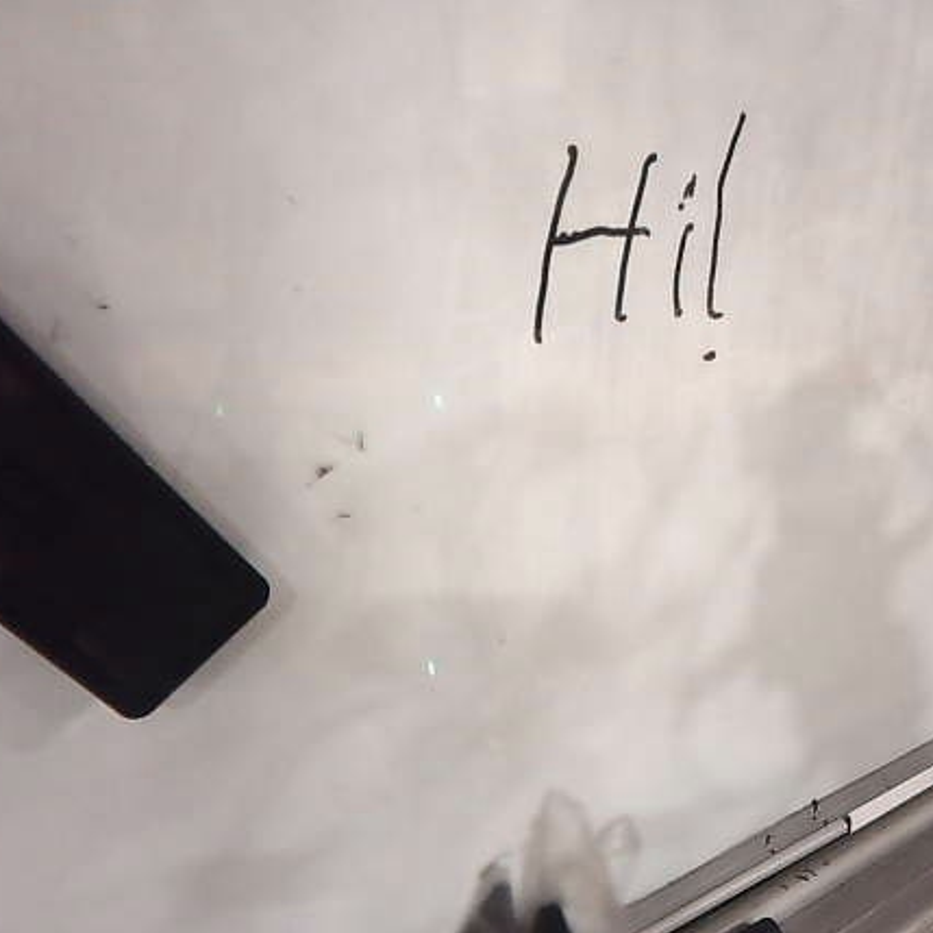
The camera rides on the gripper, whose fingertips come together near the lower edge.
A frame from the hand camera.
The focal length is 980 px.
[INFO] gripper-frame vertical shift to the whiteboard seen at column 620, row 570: 4.9 inches down.
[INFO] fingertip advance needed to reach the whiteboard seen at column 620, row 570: 10.3 inches.
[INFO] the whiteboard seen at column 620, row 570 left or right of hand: Right.
